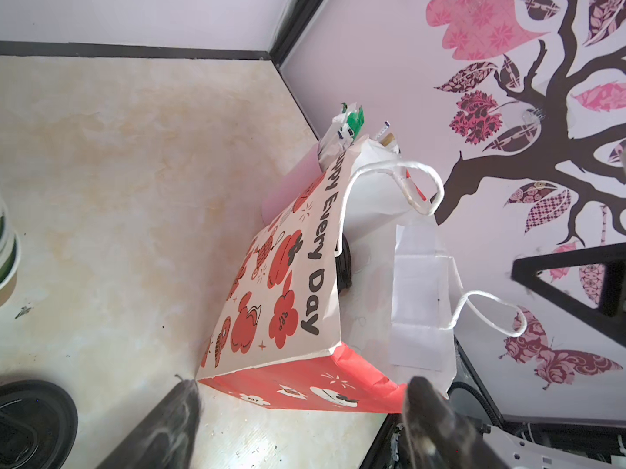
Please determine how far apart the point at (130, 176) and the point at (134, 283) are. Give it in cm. Straight line: 14.1 cm.
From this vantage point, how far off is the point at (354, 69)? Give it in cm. Roughly 64.8 cm from the viewpoint.
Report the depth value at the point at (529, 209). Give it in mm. Depth: 548 mm.
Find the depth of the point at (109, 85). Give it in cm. 41.5 cm from the camera.
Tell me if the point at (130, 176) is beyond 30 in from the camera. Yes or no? no
